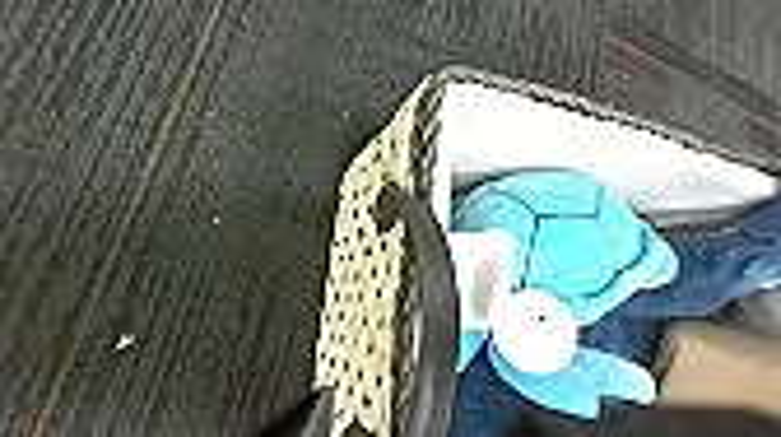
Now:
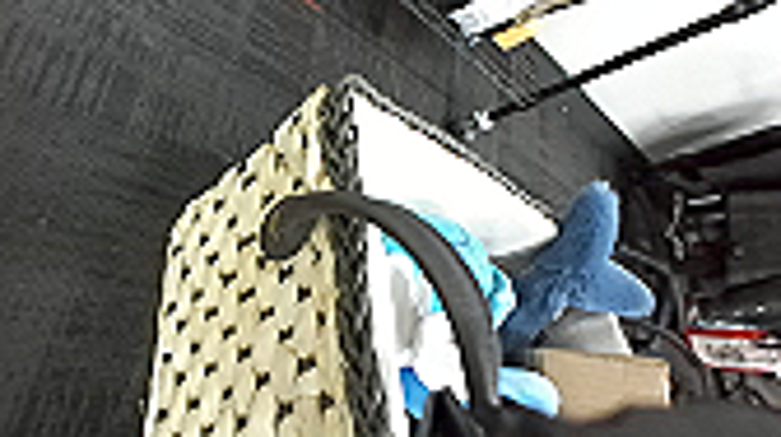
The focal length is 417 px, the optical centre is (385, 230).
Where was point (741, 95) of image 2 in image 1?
out of view
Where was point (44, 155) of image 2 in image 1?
[346, 37]
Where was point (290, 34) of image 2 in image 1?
out of view
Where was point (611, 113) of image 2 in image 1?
out of view
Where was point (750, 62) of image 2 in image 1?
out of view
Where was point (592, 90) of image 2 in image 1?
out of view
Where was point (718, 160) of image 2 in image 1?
out of view
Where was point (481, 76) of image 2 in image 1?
out of view
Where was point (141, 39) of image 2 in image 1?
out of view
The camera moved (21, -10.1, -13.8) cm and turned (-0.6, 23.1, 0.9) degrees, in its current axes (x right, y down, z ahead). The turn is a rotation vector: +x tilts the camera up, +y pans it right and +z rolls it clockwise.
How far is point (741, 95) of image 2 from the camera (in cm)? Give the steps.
Same point in image 1: out of view, so can't triangulate
Estimated depth ≈ 142.8 cm
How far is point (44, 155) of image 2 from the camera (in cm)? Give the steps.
Same point in image 1: (346, 37)
Lens distortion: small
Corrected for the turn = (346, 37) rotated by (0.6, -23.1, -0.9) degrees = (155, 7)
Parallax in y = 7 - 155 = -148 px
Pixels from centre = 7 - 230 = -223 px
Depth = (focal length * move down - pixels from centre * move ahead) / parallax = (417 * (-10.1) - (-223) * (-13.8)) / (-148) = (-4211.7 - 3077.4) / (-148) = -7289.1 / (-148) = 49.3 cm
